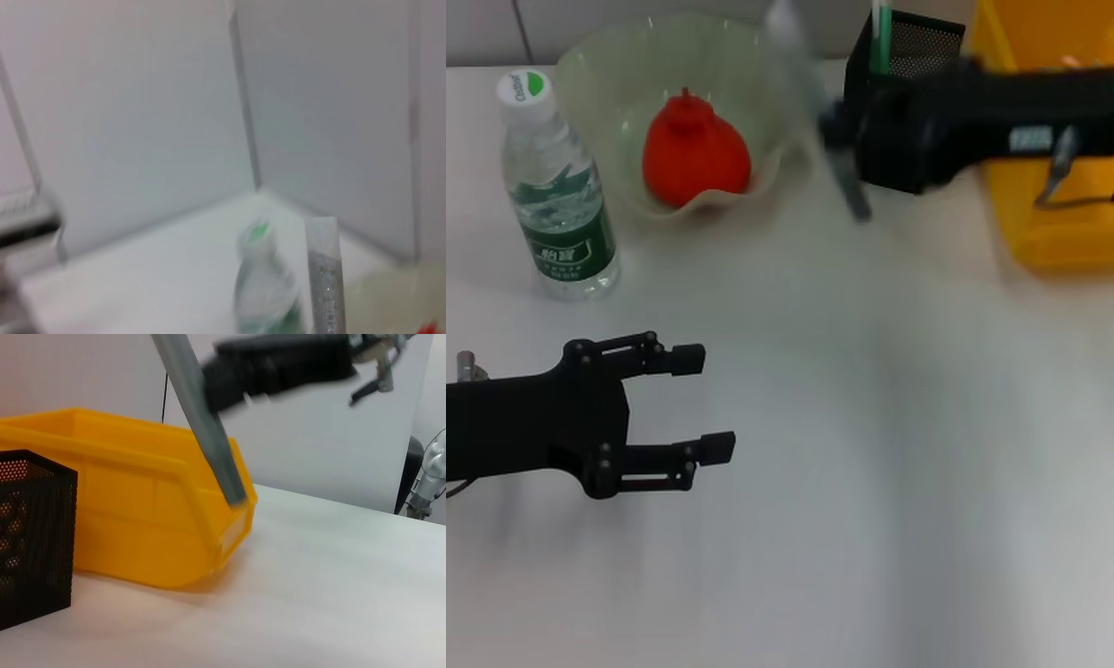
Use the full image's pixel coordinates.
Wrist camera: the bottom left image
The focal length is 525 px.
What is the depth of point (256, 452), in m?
0.864
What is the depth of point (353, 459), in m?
0.843
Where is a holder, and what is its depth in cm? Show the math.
Pixel: (30, 535)
Endpoints: (38, 456), (38, 617)
Apparent size = 617 − 456 = 161 px
True size ≈ 12.2 cm
Depth = focal length × true size / apparent size = 525 × 12.2 / 161 = 39.8 cm
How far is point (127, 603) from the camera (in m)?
0.431
